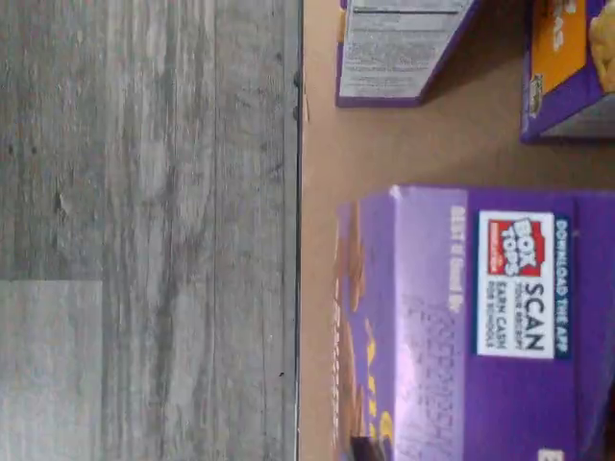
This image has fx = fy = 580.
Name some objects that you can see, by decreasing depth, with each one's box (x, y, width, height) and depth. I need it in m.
- purple snack box: [521, 0, 94, 142], 0.258 m
- purple snack box: [335, 0, 145, 108], 0.238 m

